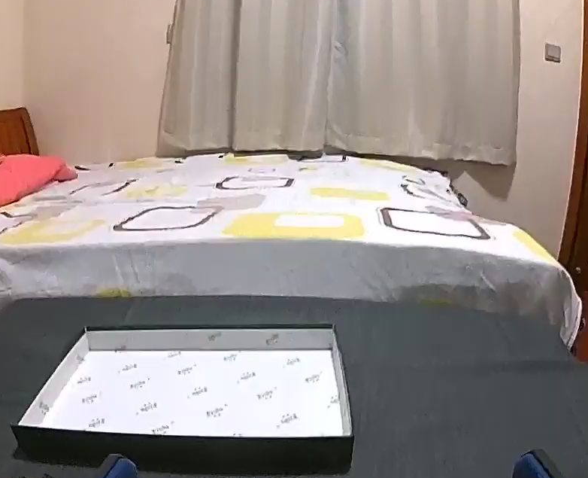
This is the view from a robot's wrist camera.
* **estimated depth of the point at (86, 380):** 19.5 inches
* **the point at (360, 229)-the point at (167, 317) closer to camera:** the point at (167, 317)
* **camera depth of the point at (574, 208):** 81.3 inches
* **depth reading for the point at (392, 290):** 29.6 inches
